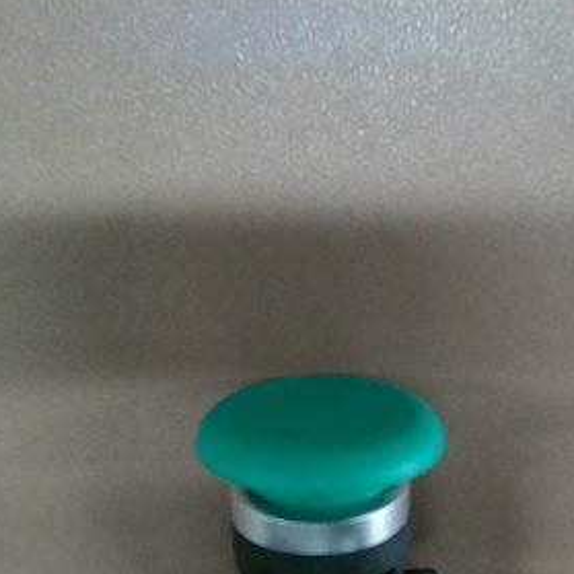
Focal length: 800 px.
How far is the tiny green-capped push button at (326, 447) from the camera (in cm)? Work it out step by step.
Real size: about 3.8 cm
Opposite edges: (198, 447), (443, 447)
Apparent size = 443 - 198 = 245 px
Depth = focal length * real size / apparent size = 800 * 3.8 / 245 = 12.4 cm
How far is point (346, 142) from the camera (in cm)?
13.3
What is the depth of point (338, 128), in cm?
13.2
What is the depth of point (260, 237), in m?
0.136
